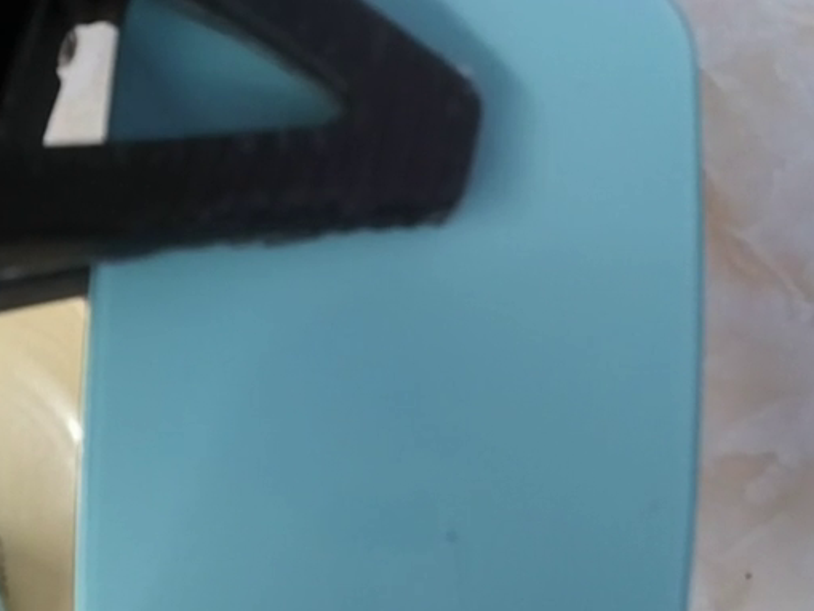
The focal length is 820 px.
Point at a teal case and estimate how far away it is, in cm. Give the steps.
Location: (386, 517)
Edge pixels: (88, 380), (698, 380)
Size in the image = 698 − 88 = 610 px
True size ≈ 6.7 cm
Distance from the camera = focal length × true size / size in the image = 820 × 6.7 / 610 = 9.0 cm
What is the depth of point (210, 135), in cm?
7.9
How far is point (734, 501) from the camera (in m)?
0.18
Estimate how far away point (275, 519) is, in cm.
8.6
